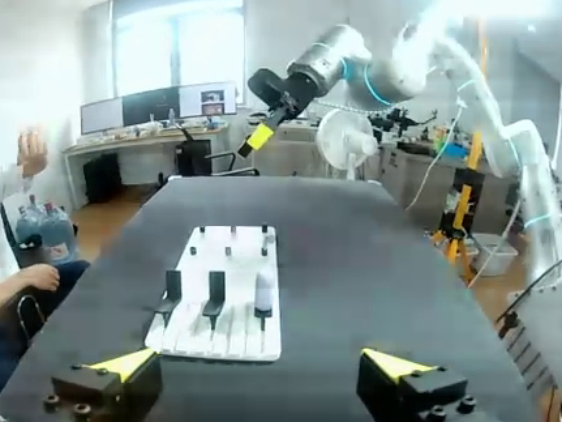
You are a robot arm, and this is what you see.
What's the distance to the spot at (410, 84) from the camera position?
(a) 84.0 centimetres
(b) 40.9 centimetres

b

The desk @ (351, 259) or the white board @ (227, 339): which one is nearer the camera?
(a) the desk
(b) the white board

b

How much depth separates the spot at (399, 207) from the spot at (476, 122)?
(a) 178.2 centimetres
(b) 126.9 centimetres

a

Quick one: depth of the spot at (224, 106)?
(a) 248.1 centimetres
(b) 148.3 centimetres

a

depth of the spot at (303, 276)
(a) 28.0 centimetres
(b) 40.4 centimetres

b

